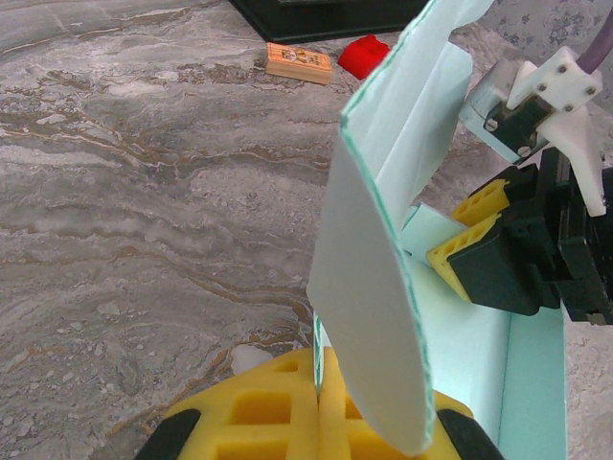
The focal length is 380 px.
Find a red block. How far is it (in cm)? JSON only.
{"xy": [367, 52], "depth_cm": 37.5}
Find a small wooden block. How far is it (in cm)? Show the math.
Location: (292, 62)
Endpoints: (268, 58), (331, 70)
Apparent size = √((331 − 268)² + (70 − 58)²) = 64 px
Real size ≈ 5.9 cm
Distance from the camera = focal length × real size ÷ apparent size = 380 × 5.9 ÷ 64 = 35.0 cm
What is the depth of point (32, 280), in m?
0.188
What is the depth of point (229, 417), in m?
0.063
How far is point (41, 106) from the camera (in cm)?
24.9
